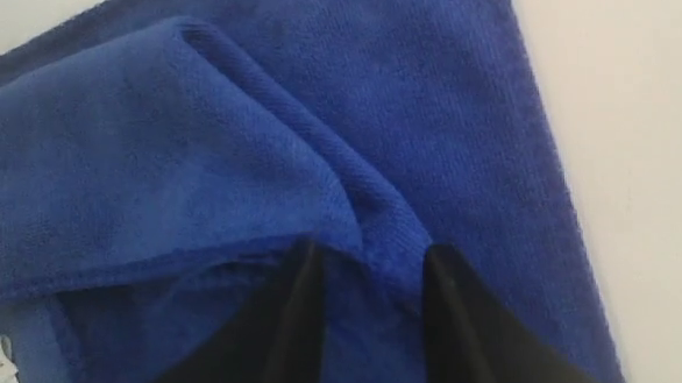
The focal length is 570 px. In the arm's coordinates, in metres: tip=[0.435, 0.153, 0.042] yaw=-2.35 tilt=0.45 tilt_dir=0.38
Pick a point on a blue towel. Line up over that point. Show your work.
Blue towel: at (319, 77)
Where the gripper would land: (391, 263)
Offset right in the image ≈ -0.027 m
Offset up in the image ≈ 0.040 m
Image right, in the arm's axes = (cos(yaw), sin(yaw)) = (cos(-2.35), sin(-2.35)) = (-0.703, -0.711)
Image up, in the arm's axes = (-sin(yaw), cos(yaw)) = (0.711, -0.703)
Move = offset right × image right + offset up × image up = -0.027 × (-0.703, -0.711) + 0.040 × (0.711, -0.703) = (0.047, -0.009) m
Goal = tip + move = (0.435, 0.153) + (0.047, -0.009) = (0.482, 0.144) m
Distance to move = √(0.047² + (-0.009)²) = 0.048 m
Lined up before the move (within 0.02 m)? 0.048 ≥ 0.02, so no
